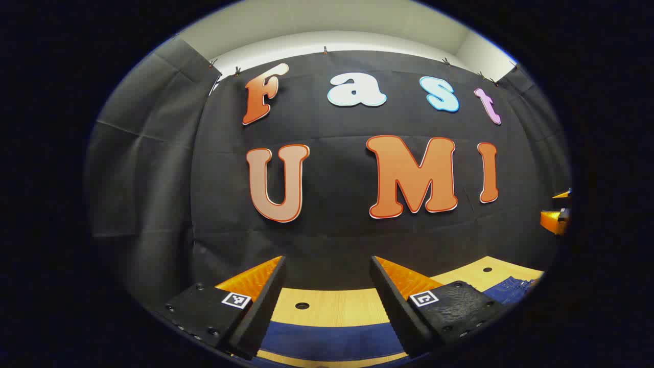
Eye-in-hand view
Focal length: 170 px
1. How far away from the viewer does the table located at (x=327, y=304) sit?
0.504 m
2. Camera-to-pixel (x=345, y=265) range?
0.596 m
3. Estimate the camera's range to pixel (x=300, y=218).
0.595 m
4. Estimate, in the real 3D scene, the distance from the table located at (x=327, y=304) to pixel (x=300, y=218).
0.431 m
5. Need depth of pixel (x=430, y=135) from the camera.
0.472 m
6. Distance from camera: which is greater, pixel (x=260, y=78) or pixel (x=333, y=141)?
pixel (x=260, y=78)
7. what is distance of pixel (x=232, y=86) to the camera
0.639 m
